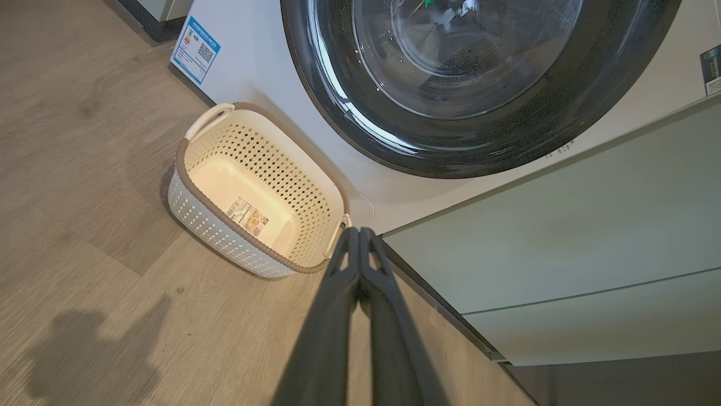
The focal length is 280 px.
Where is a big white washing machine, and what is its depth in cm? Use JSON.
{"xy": [446, 93], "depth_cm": 44.9}
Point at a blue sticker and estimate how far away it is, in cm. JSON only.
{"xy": [199, 48], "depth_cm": 52.3}
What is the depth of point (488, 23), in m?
0.38
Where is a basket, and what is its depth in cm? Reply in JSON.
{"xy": [256, 199], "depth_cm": 60.3}
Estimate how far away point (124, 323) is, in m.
0.37
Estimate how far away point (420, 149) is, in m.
0.48
